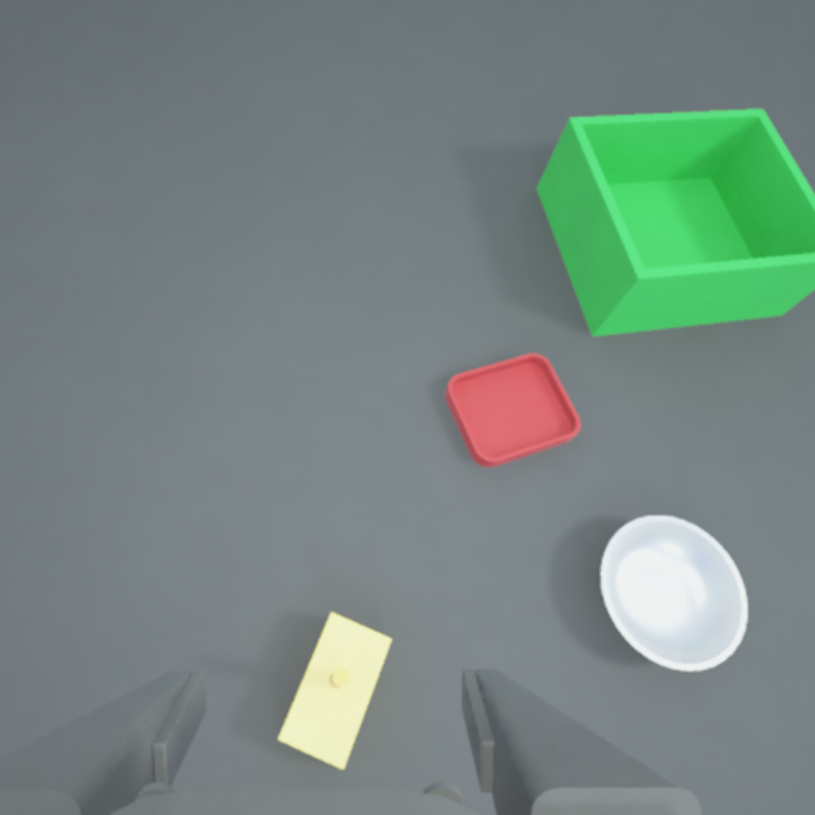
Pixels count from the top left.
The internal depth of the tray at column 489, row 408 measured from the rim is 0.008 meters.
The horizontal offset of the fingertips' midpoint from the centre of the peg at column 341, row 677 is 0.014 meters.
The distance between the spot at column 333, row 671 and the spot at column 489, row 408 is 0.183 meters.
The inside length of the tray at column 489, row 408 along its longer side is 0.067 meters.
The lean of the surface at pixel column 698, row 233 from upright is 90°.
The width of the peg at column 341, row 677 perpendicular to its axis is 0.007 meters.
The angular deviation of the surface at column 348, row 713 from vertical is 90°.
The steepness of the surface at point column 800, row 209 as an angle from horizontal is 89°.
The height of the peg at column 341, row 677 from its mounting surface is 0.037 meters.
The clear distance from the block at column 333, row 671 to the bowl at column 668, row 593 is 0.116 meters.
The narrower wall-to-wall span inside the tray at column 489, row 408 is 0.056 meters.
